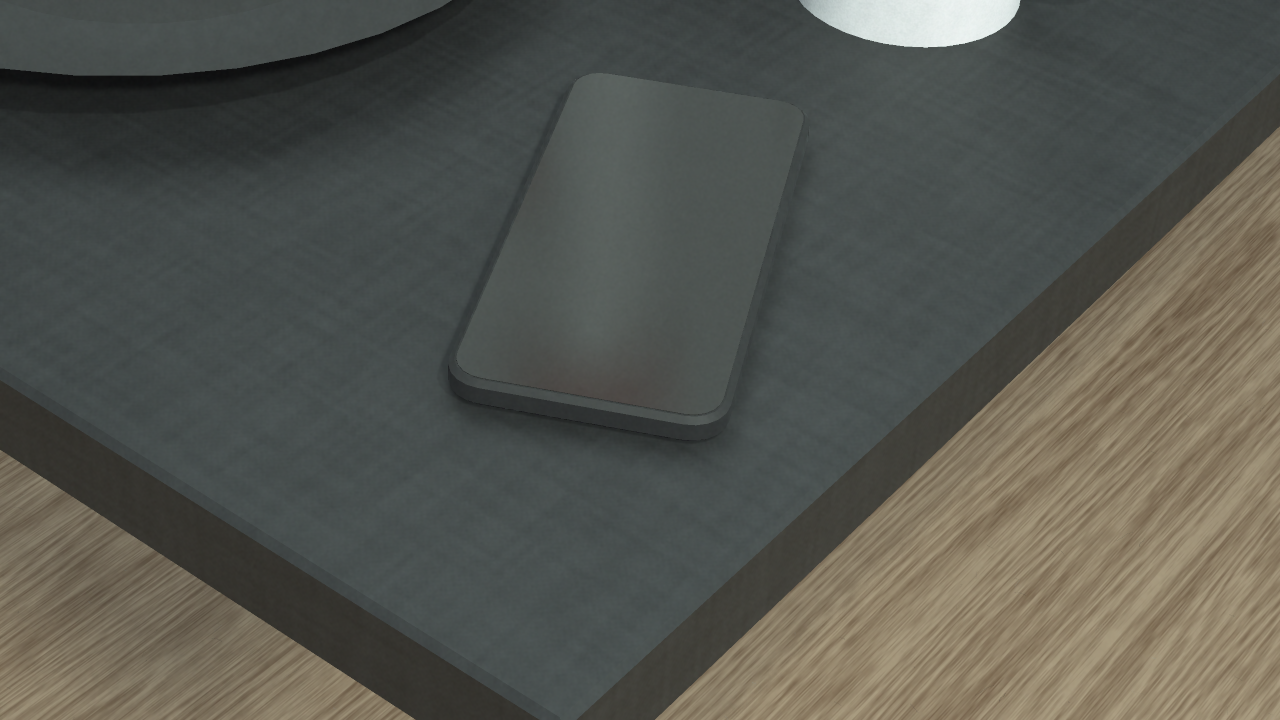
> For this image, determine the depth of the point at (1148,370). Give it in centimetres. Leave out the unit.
169.1
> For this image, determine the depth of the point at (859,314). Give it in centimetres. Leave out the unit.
62.4
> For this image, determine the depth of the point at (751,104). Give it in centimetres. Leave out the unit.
68.5
